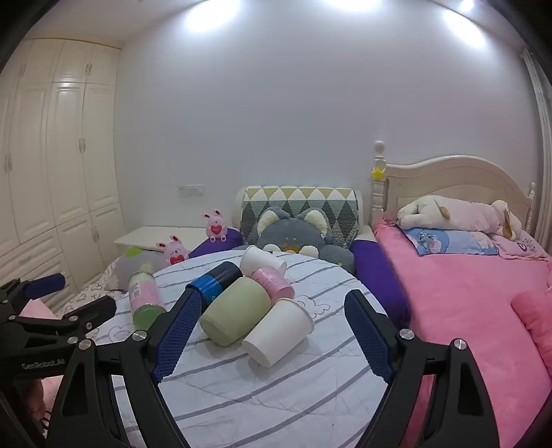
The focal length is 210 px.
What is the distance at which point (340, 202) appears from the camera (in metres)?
1.113

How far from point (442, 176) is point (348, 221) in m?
0.728

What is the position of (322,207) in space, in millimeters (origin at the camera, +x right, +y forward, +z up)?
(268, 1120, 149)

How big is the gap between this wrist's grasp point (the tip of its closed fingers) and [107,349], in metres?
0.100

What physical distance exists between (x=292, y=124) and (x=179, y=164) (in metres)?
0.879

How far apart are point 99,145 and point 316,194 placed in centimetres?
196.9

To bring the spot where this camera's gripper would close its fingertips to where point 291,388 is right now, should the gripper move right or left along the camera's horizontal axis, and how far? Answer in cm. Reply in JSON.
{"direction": "right", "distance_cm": 2.2}

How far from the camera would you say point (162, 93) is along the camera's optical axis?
1245 mm

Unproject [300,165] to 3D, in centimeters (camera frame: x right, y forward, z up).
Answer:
(16.9, 124.1, 42.8)

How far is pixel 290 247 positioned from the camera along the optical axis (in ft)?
3.348

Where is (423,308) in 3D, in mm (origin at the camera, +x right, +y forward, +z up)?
(471, 517, -229)

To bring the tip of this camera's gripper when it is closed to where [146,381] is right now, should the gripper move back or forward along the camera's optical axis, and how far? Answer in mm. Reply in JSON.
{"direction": "back", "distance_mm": 80}

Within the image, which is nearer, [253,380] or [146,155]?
[253,380]

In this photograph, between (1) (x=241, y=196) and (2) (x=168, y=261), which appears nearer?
(2) (x=168, y=261)

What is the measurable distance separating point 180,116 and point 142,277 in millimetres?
1407

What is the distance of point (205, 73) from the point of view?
3.715 ft

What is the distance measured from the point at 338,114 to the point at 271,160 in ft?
1.671

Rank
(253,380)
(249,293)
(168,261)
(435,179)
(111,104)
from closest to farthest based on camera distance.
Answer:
(253,380)
(249,293)
(168,261)
(435,179)
(111,104)

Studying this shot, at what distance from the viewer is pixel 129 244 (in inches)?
53.40

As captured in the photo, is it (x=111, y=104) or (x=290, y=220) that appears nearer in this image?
(x=290, y=220)

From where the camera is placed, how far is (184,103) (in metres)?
1.248

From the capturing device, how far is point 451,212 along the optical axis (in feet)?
2.873

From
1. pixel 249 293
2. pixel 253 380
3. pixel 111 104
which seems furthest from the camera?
pixel 111 104

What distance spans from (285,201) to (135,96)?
1.682 m

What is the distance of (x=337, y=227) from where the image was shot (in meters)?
1.090

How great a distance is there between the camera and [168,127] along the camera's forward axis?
1.346m

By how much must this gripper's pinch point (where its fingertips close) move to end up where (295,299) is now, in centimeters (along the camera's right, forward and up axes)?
(4.2, 26.7, -8.6)
